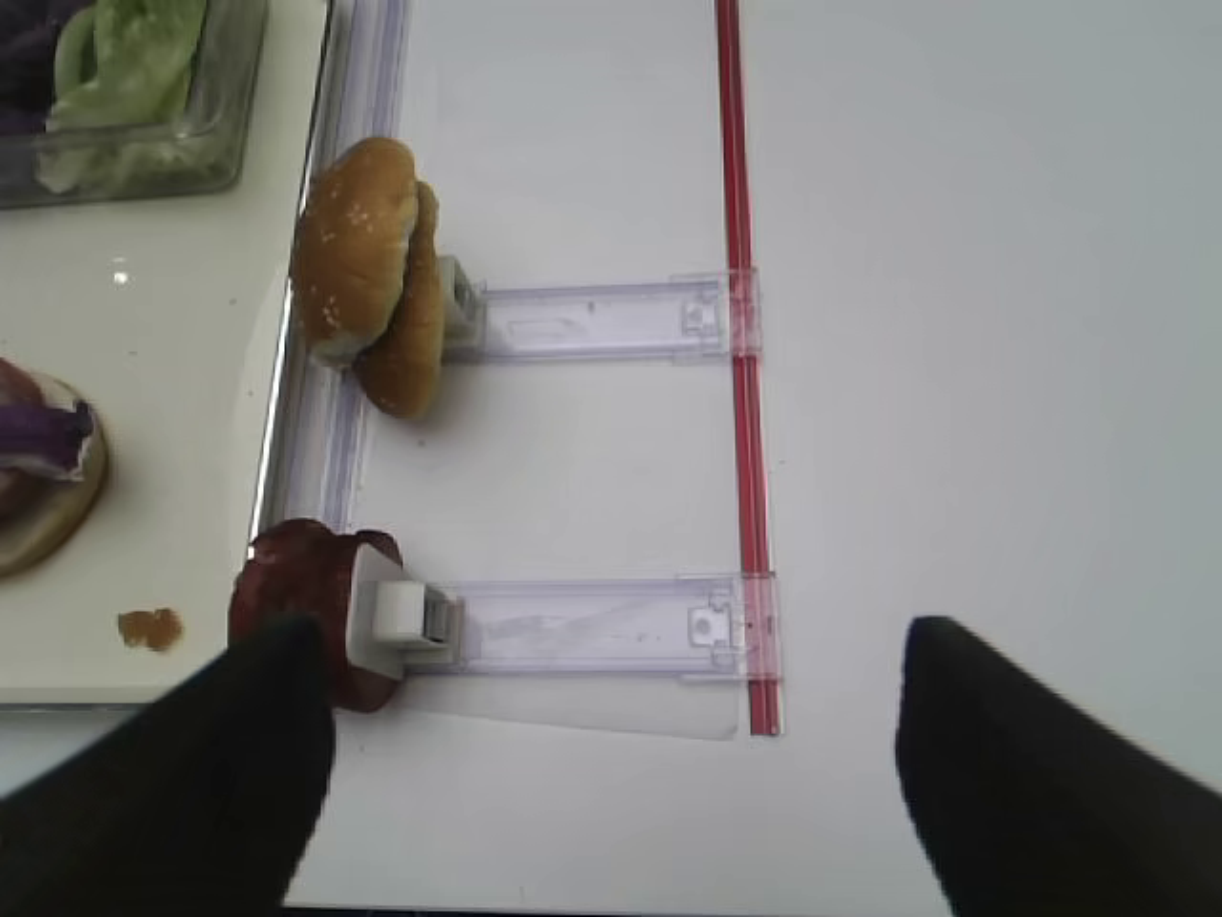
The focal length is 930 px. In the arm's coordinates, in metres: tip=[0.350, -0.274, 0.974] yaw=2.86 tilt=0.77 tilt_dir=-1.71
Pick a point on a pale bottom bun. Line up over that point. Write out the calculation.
Pale bottom bun: pixel (35, 533)
Spot straight below the gripper: (697, 762)
Offset right in the picture ~ -0.251 m
Offset up in the picture ~ 0.084 m
Picture right, in the arm's axes = (cos(yaw), sin(yaw)) = (cos(2.86), sin(2.86)) = (-0.961, 0.278)
Picture up, in the arm's axes = (-sin(yaw), cos(yaw)) = (-0.278, -0.961)
Move = offset right * picture right + offset up * picture up = -0.251 * (-0.961, 0.278) + 0.084 * (-0.278, -0.961) = (0.218, -0.151) m
Goal = tip + move = (0.350, -0.274) + (0.218, -0.151) = (0.568, -0.425) m
Length of the move = sqrt(0.218**2 + (-0.151)**2) = 0.265 m
Lined up already (within 0.02 m)? 0.265 >= 0.02, so no
